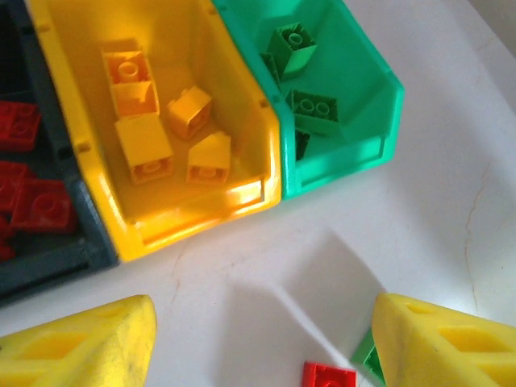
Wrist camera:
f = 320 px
Would you need to slide right to line up with the yellow lego at (208, 156)? Yes or no?

no

How far sideways, vertically and forward or back is the small red lego at (318, 375) from the tool tip, in millimetres? A rough figure will do. Positive means left and up and forward.

-38, -132, 70

How far does the hand need to go straight ahead to be even with the yellow lego at (208, 156), in millimetres? A rough figure will do.

157

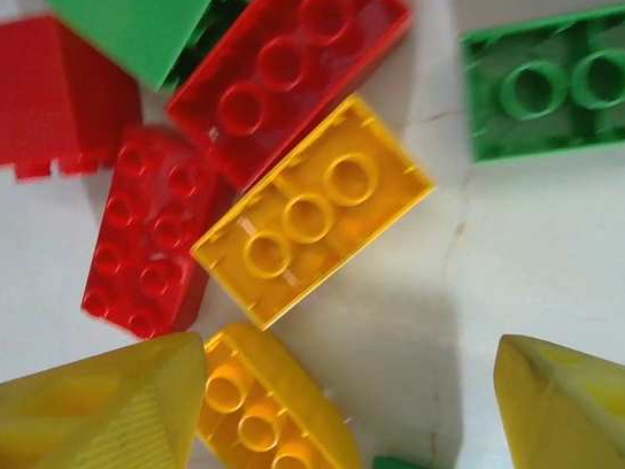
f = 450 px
Would you need to slide right to line up with the green lego at (144, 1)? Yes or no?

no

How far does the hand need to go straight ahead to be even with the green lego at (144, 1), in millimetres? A rough figure will do.

49

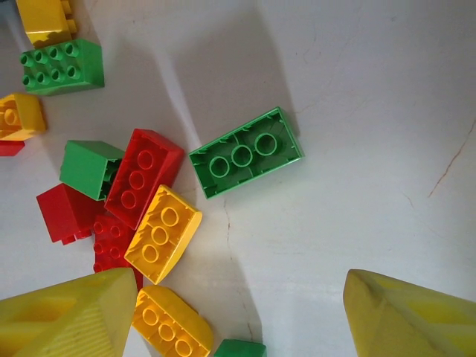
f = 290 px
Would you need to slide right to line up with the green brick at (67, 67)? Yes or no?

no

How far does the hand need to go straight ahead to be even with the green lego at (263, 145), in millimetres? A rough figure will do.

94

